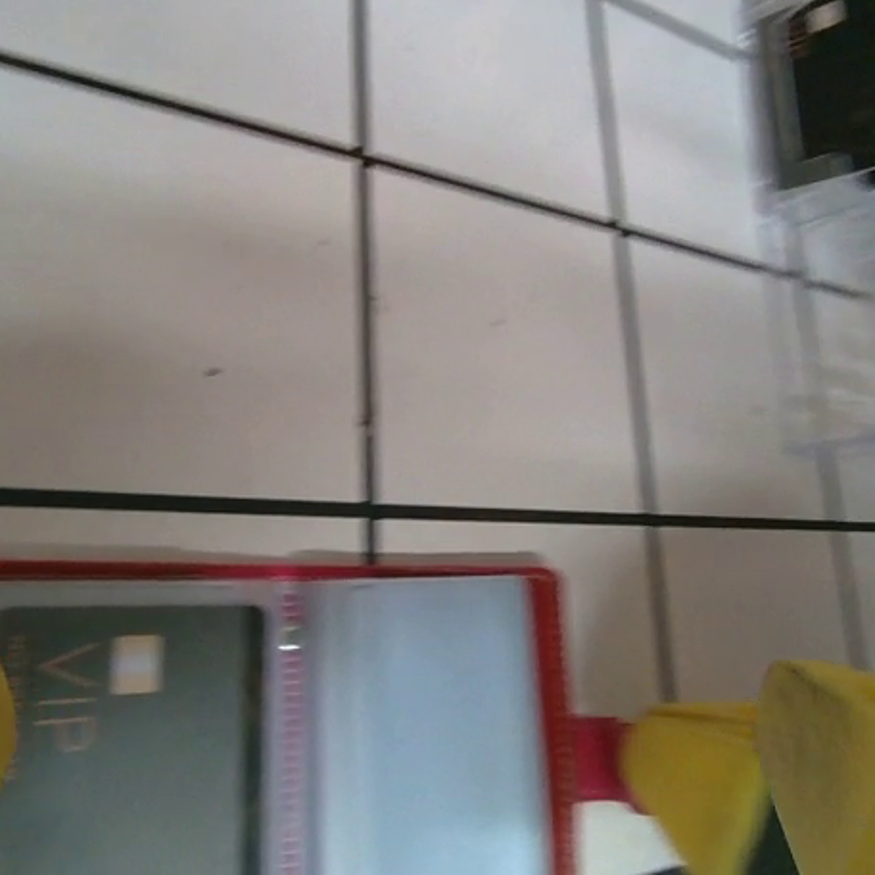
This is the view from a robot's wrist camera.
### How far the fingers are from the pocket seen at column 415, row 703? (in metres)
0.100 m

